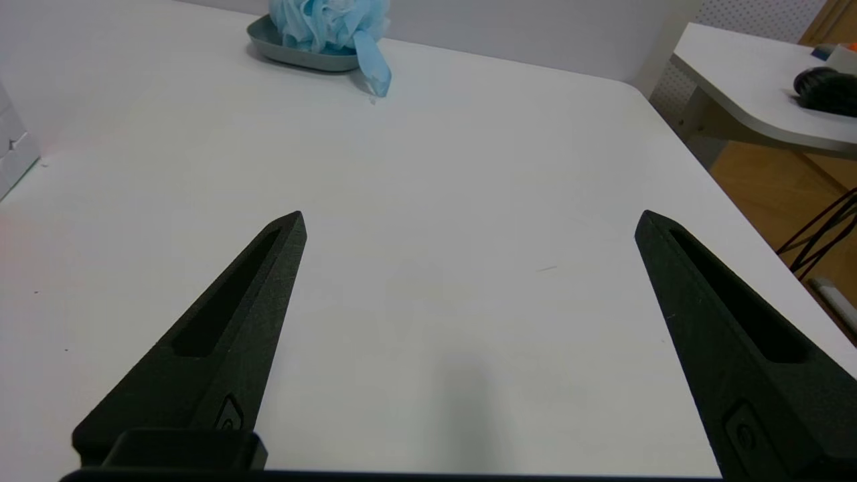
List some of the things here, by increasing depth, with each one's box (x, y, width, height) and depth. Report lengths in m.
white box: [0, 133, 40, 54], 0.270 m
gray plastic tray: [246, 15, 113, 57], 0.471 m

